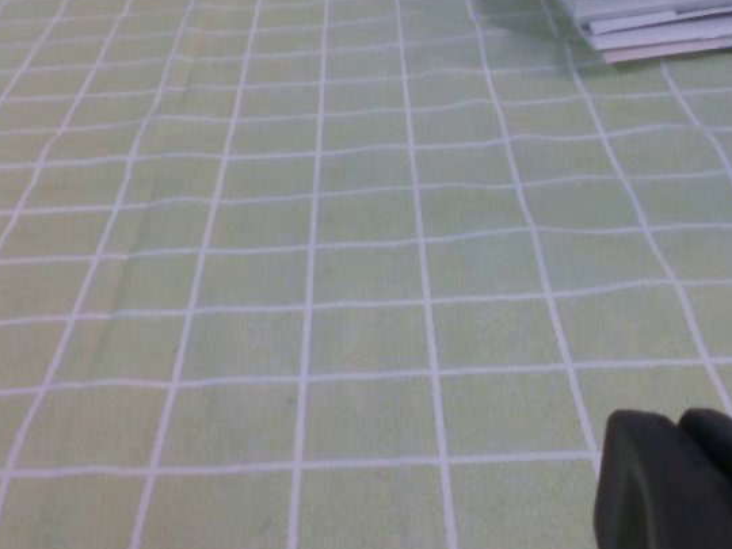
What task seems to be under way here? Unclear; nothing is being held or moved.
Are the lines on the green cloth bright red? No, they are pale, close to white.
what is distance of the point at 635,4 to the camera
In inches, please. 17.1 inches
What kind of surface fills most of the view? A cloth-like surface with a grid pattern.
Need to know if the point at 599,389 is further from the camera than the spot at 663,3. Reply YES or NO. NO
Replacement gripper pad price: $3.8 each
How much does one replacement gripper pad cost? One replacement gripper pad costs $3.8.
